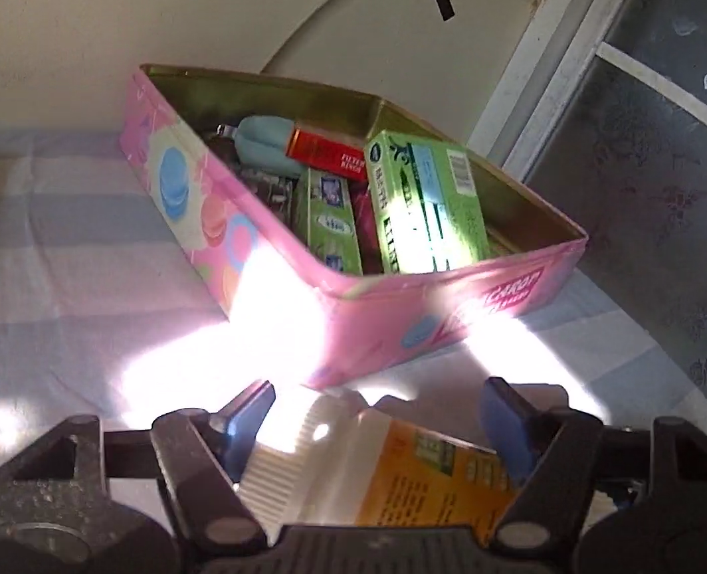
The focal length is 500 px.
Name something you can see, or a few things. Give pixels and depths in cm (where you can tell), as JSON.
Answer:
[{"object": "pink macaron biscuit tin", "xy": [283, 271], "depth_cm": 21.8}, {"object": "orange label", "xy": [389, 471]}, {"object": "striped blue-and-white cloth", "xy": [24, 298], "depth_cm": 21.0}]

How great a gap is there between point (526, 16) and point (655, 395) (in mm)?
517

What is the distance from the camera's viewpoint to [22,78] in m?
0.314

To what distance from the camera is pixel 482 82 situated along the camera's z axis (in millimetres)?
630

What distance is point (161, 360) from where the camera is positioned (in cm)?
22.0

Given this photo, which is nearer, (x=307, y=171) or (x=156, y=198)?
(x=156, y=198)

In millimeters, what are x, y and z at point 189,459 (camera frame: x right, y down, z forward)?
(-30, 31, 83)

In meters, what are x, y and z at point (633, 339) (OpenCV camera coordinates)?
(0.272, 0.053, 0.428)

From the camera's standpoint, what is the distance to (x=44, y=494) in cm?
6.4

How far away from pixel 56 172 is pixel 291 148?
0.575 ft

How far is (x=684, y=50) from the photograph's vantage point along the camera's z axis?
18.81 inches

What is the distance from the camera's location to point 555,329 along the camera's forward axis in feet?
1.266

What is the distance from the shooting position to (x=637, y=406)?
34.1 centimetres

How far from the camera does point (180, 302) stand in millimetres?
256

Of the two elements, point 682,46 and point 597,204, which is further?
point 597,204

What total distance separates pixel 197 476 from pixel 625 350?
0.429 metres

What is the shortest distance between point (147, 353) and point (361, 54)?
16.10 inches

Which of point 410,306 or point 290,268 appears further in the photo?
point 410,306
